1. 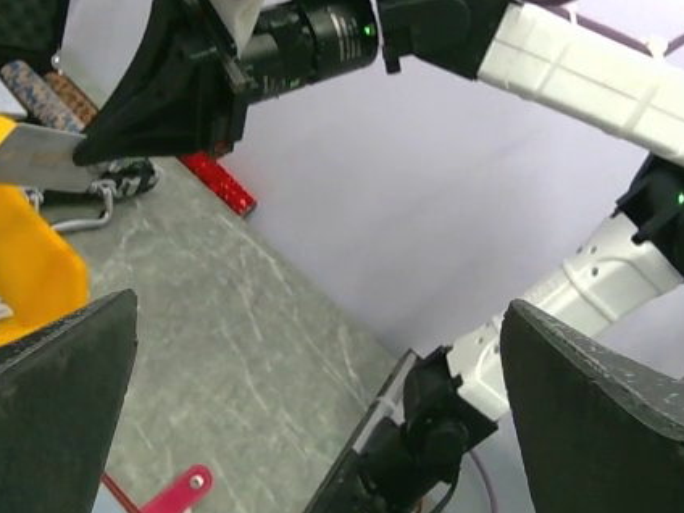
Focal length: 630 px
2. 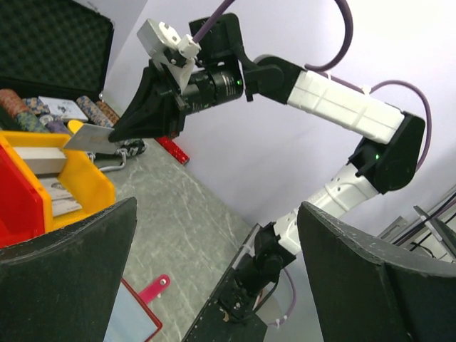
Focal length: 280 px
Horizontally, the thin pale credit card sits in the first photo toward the left.
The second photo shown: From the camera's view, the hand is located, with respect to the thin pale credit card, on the right.
